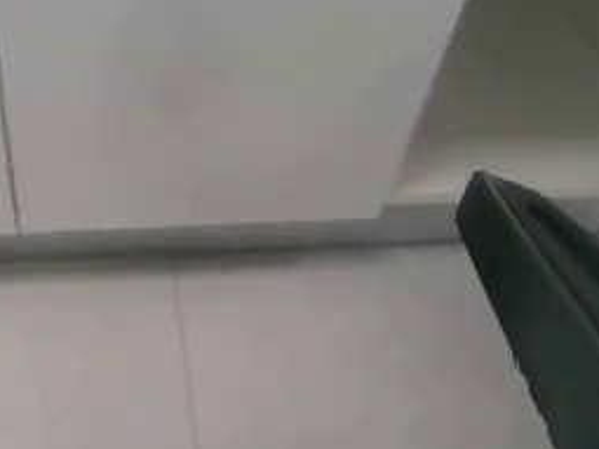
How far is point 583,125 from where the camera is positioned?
3.381ft

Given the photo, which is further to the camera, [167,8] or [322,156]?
[322,156]

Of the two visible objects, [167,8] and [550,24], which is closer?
[167,8]

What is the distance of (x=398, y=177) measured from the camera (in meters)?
0.905

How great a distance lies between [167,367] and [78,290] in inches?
5.66

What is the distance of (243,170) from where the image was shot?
784mm

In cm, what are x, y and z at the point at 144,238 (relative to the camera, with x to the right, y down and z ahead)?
(-18.7, 1.7, 90.1)

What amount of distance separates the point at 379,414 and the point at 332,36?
408mm

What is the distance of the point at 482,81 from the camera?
1.049 metres

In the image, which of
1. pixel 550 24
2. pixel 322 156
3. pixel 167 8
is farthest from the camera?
pixel 550 24

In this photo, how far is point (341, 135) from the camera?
0.782m

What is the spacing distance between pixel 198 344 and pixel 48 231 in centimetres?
21.4

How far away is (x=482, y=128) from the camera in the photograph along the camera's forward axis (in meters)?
0.992

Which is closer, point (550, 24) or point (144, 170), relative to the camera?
point (144, 170)

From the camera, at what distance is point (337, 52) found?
70.3cm

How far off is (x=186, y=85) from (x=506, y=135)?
46.1cm

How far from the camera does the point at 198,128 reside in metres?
0.723

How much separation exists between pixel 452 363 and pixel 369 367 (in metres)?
0.099

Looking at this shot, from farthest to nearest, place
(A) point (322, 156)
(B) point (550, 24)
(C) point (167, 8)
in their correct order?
(B) point (550, 24) → (A) point (322, 156) → (C) point (167, 8)

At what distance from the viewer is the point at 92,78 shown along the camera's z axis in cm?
64.6

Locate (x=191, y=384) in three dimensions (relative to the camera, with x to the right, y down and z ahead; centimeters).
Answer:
(-11.8, 17.3, 82.1)

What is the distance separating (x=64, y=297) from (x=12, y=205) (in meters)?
0.160

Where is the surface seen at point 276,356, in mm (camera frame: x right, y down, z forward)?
(-30, 148, 872)
